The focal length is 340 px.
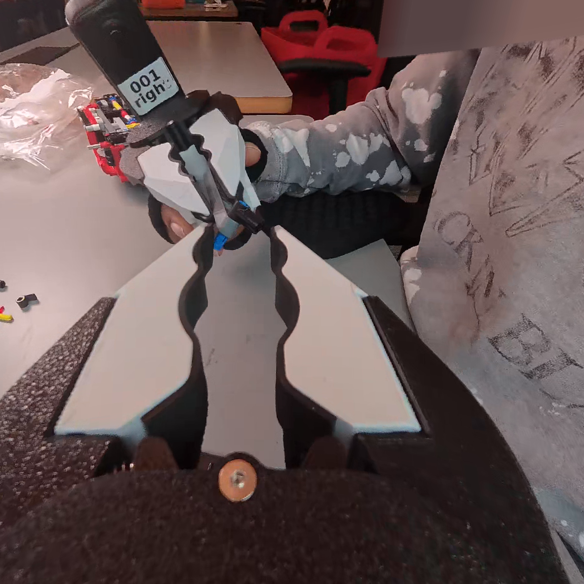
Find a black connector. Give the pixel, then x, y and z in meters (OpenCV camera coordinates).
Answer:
[250,218], at (-0.020, -0.033, 0.145)

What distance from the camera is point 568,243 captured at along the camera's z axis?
20.3 centimetres

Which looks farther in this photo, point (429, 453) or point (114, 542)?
point (429, 453)

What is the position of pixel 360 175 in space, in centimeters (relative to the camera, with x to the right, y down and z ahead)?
(7.7, -14.1, 40.3)

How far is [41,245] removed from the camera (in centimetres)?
32.5

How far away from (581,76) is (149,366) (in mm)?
279

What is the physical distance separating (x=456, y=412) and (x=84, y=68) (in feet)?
3.367

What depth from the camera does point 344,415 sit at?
69 mm

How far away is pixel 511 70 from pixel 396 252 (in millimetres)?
199

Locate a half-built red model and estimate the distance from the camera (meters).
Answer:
[107,133], 0.389 meters

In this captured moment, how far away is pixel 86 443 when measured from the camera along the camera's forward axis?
0.058 metres

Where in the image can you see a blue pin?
(218,241)

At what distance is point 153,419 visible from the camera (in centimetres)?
6.4

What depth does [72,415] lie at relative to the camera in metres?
0.062

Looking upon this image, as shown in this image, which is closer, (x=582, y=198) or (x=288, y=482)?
(x=288, y=482)

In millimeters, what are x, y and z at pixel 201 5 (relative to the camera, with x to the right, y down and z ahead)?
(-682, -2138, 2254)

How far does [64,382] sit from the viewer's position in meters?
0.067

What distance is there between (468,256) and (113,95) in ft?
1.855

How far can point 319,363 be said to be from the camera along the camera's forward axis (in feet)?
0.259
